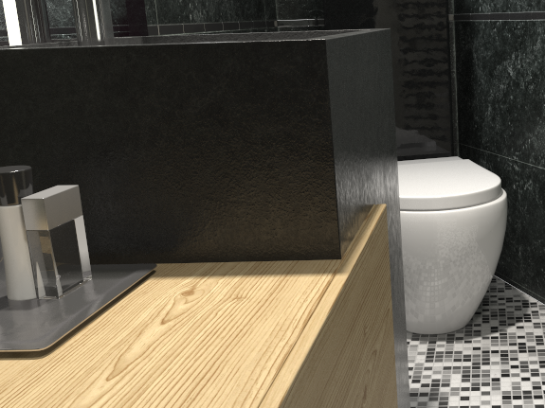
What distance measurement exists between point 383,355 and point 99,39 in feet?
2.60

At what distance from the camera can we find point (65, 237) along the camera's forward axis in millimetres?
12101

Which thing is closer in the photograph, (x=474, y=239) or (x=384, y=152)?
(x=384, y=152)

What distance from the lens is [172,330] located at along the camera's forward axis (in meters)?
1.02

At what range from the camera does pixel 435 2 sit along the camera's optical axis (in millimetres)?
3196

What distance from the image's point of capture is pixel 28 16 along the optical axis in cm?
158

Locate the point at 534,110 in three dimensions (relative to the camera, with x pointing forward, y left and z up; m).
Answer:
(2.87, -0.93, 0.34)

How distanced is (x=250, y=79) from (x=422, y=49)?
215cm

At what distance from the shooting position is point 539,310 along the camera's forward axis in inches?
115

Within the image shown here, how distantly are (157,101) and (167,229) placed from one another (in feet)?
0.62

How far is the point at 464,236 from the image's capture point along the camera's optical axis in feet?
8.26

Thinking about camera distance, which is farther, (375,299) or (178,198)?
(375,299)

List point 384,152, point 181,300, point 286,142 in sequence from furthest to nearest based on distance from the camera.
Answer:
point 384,152 > point 286,142 > point 181,300

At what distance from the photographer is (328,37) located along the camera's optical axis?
1.27 m

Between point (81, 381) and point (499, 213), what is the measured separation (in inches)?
74.7

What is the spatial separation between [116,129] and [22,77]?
15 centimetres

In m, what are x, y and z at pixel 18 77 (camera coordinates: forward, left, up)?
(1.30, 0.35, 0.18)

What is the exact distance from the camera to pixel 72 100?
129 cm

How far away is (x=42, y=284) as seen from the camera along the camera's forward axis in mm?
6453

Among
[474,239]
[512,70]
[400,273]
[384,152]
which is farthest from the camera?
[512,70]

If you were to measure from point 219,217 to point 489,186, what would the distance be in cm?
149

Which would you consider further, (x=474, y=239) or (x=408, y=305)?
(x=408, y=305)

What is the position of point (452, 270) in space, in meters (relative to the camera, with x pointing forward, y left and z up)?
(2.57, -0.56, -0.21)
